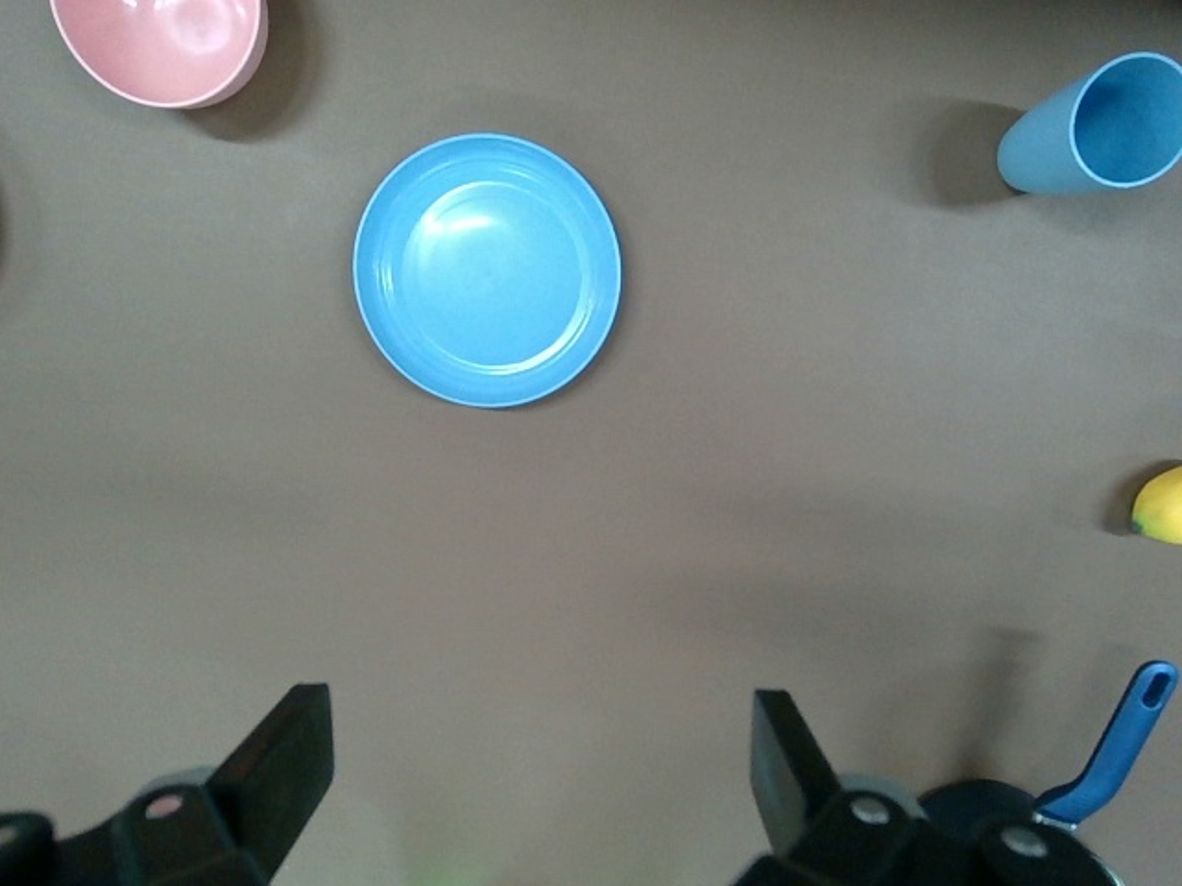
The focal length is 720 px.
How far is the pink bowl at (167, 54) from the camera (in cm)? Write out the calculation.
Actual span ≈ 12.3 cm
Edges: (74, 54), (261, 54)
Apparent span = 261 − 74 = 187 px
Depth = focal length × actual span ÷ apparent span = 720 × 12.3 ÷ 187 = 47.4 cm
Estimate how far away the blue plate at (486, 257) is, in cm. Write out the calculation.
Actual span ≈ 20.0 cm
Edges: (487, 135), (487, 407)
Apparent span = 407 − 135 = 272 px
Depth = focal length × actual span ÷ apparent span = 720 × 20.0 ÷ 272 = 52.9 cm
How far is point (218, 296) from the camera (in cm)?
55.5
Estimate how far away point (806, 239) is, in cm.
55.1
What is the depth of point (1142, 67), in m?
0.457
